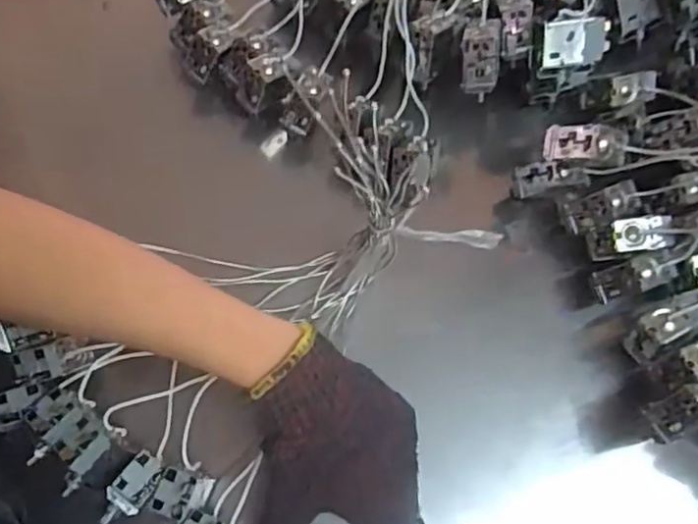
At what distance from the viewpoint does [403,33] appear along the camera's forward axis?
48.7 cm

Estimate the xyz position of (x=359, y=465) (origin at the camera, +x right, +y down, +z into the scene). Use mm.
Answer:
(6, 122, 369)

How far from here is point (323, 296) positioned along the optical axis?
48.6cm

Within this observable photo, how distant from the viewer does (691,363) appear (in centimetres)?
43.6

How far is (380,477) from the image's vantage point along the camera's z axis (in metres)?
0.372

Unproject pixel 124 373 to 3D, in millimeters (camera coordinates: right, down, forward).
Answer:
(-181, 90, 491)

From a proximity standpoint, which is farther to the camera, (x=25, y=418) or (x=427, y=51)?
(x=427, y=51)

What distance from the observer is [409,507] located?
382 millimetres

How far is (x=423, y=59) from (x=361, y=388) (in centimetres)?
26.1

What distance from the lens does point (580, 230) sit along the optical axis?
50.4 cm

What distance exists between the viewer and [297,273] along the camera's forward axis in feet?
1.597

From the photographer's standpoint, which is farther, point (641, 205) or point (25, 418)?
point (641, 205)

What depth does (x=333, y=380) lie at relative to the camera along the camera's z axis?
0.376 metres

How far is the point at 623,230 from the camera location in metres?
0.479

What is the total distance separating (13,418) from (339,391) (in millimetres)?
216

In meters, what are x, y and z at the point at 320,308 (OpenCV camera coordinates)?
(-0.022, 0.037, 0.483)

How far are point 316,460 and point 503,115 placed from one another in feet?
1.335

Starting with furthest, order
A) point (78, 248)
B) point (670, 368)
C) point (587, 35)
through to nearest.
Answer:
point (587, 35), point (670, 368), point (78, 248)

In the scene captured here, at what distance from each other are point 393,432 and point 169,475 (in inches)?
5.65

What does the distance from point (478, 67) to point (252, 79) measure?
0.174 metres

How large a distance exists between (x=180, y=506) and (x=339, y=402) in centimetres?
12.0

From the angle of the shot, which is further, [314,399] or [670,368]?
[670,368]

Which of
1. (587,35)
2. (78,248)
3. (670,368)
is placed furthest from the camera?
(587,35)
